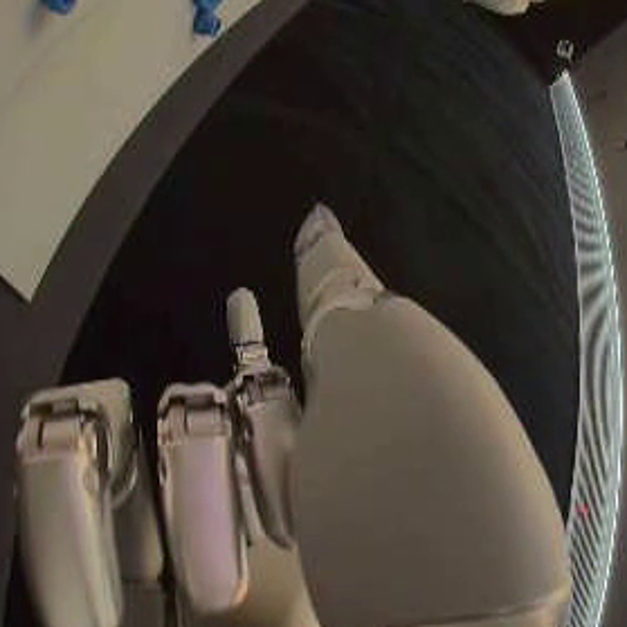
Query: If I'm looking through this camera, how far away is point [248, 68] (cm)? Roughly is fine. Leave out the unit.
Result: 40
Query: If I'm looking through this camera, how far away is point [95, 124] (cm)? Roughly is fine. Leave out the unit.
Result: 18
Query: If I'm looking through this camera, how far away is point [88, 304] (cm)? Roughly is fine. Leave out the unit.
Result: 28
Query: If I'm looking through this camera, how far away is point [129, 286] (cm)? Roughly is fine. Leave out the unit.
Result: 30
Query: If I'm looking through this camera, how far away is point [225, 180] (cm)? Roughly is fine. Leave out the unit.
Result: 36
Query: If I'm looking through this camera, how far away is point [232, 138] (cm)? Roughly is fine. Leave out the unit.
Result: 37
